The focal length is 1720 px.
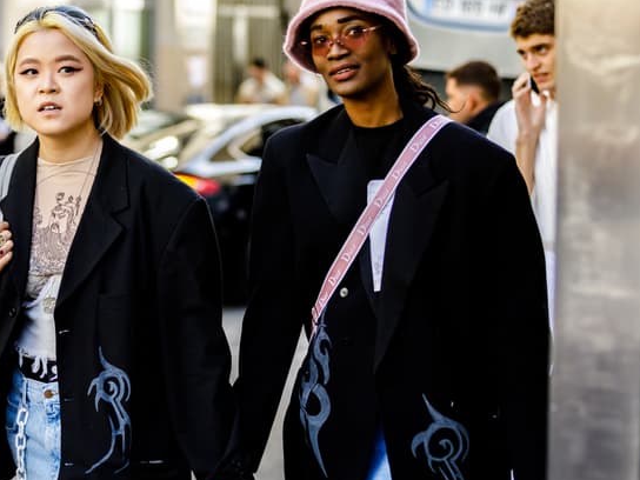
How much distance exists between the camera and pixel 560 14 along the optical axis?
275cm

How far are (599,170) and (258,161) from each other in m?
11.1

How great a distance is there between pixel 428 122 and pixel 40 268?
0.94 m

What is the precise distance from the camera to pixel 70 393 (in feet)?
12.4

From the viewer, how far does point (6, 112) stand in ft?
13.8

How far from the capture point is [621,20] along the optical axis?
265 cm

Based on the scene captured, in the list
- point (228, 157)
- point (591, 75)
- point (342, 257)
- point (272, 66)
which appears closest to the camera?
point (591, 75)

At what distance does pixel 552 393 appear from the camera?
2.77 meters

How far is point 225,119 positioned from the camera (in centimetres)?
1406

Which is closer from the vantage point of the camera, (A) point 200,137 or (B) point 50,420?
(B) point 50,420

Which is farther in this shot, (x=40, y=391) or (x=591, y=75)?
(x=40, y=391)

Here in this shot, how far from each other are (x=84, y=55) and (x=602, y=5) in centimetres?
167

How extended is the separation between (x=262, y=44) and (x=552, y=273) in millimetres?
23712

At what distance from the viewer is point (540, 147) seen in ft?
17.3

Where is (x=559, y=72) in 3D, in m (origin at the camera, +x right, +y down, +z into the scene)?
(0.38, -0.26, 2.72)

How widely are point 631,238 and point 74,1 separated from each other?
22.1 metres

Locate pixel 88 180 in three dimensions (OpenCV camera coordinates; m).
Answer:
(-0.54, -0.14, 4.01)

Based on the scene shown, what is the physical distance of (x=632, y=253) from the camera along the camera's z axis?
8.68 ft

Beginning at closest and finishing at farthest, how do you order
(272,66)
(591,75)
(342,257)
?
(591,75), (342,257), (272,66)

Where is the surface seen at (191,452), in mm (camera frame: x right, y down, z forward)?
(-287, 473, 3827)

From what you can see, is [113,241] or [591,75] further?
[113,241]

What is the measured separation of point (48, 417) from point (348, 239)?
30.9 inches

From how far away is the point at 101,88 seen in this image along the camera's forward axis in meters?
4.09
